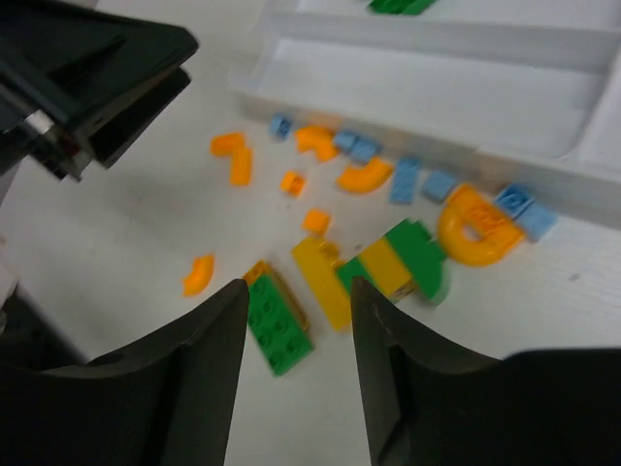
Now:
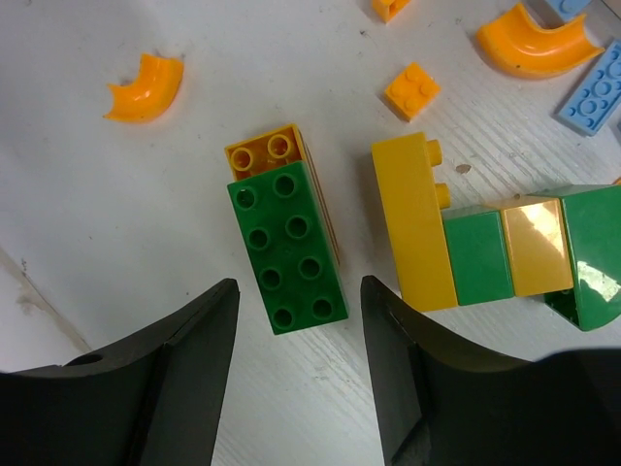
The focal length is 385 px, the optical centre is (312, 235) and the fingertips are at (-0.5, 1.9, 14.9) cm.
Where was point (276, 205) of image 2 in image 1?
[255, 300]
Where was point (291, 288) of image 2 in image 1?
[273, 343]
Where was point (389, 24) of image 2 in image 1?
[299, 197]
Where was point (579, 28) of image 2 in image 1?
[377, 161]
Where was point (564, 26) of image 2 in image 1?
[369, 163]
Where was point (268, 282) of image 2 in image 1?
[260, 343]
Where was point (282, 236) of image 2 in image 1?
[261, 315]
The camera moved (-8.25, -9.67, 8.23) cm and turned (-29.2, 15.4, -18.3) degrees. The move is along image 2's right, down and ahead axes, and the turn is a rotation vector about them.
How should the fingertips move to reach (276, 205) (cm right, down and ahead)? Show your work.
In image 1: (255, 300)
Lens distortion: small
Corrected for the turn = (255, 300) rotated by (29.2, -15.4, 18.3) degrees = (148, 52)
Shift in y = 52 − 205 = -153 px
Pixels from centre = 52 − 235 = -183 px
Depth = (focal length × move down − pixels from centre × move ahead) ÷ shift = (385 × (-9.67) − (-183) × 8.23) ÷ (-153) = (-3722.95 − (-1506.09)) ÷ (-153) = -2216.86 ÷ (-153) = 14.5 cm
Right of the camera = (x − centre x) × depth ÷ focal length = (276 − 312) × 14.5 ÷ 385 = -1.4 cm
Down from the camera = (y − centre y) × depth ÷ focal length = (205 − 235) × 14.5 ÷ 385 = -1.1 cm
Offset = (right, down, depth) − fingertips = (-1.4, -1.1, 14.5) − (-0.5, 1.9, 14.9) = (-0.9, -3.0, -0.4) cm
Between the fingers? no
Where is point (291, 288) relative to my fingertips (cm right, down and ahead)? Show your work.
In image 1: (273, 343)
Lens distortion: small
Corrected for the turn = (273, 343) rotated by (29.2, -15.4, 18.3) degrees = (160, 108)
Shift in y = 108 − 288 = -180 px
Pixels from centre = 108 − 235 = -127 px
Depth = (focal length × move down − pixels from centre × move ahead) ÷ shift = (385 × (-9.67) − (-127) × 8.23) ÷ (-180) = (-3722.95 − (-1045.21)) ÷ (-180) = -2677.74 ÷ (-180) = 14.9 cm
Right of the camera = (x − centre x) × depth ÷ focal length = (291 − 312) × 14.9 ÷ 385 = -0.8 cm
Down from the camera = (y − centre y) × depth ÷ focal length = (288 − 235) × 14.9 ÷ 385 = 2.1 cm
Offset = (right, down, depth) − fingertips = (-0.8, 2.1, 14.9) − (-0.5, 1.9, 14.9) = (-0.3, 0.2, 0.0) cm
Between the fingers? yes
